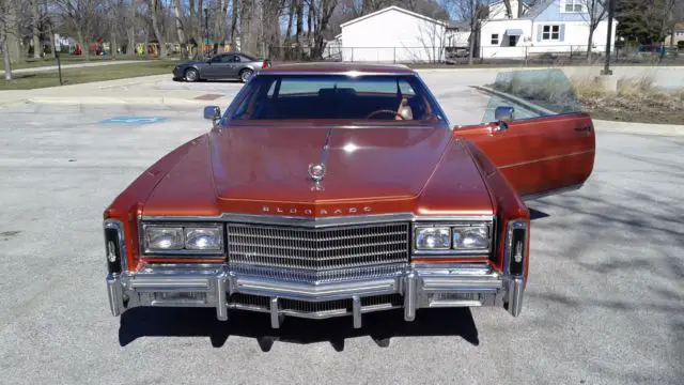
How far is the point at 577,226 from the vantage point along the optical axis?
6.07 meters

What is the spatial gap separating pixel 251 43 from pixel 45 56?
129 feet

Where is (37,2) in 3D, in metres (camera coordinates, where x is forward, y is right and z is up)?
(44.75, -21.83, 13.62)

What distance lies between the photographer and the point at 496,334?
12.6ft

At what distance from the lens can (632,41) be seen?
6262 centimetres

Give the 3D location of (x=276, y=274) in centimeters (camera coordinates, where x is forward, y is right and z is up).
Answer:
(324, -34, -43)

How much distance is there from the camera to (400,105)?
5.02 meters

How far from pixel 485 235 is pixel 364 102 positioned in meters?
2.11

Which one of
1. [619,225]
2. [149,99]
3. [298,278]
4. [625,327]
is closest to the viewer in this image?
[298,278]

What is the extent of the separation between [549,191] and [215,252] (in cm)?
332

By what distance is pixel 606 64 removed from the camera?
19.3 m

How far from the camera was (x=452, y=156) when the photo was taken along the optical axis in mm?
3941

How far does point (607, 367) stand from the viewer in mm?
3426

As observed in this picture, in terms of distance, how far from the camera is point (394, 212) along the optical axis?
10.5 feet

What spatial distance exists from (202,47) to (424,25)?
18.3m

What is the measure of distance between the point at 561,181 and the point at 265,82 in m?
2.72

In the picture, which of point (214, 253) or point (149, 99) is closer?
point (214, 253)

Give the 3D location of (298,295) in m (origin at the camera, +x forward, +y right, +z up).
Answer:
(3.15, -0.22, -0.52)

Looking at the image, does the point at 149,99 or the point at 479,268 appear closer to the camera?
the point at 479,268

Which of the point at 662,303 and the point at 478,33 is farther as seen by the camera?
the point at 478,33

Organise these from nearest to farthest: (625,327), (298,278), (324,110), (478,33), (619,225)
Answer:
1. (298,278)
2. (625,327)
3. (324,110)
4. (619,225)
5. (478,33)

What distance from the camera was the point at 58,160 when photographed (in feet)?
31.5

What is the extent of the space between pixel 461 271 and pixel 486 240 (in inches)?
8.4
